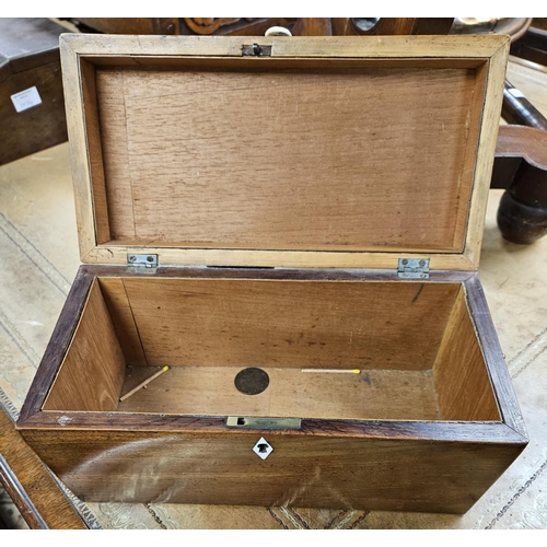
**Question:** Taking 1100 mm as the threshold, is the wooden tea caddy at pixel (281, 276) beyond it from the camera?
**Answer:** Nope.

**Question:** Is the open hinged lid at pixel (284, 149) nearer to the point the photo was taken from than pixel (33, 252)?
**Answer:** Yep.

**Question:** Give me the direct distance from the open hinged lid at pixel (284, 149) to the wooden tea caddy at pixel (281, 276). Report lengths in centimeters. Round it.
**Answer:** 9 cm.

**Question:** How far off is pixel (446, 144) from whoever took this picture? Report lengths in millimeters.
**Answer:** 624 mm.

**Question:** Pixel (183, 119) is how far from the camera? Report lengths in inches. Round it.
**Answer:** 25 in.

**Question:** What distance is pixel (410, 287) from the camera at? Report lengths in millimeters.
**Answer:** 644 mm.

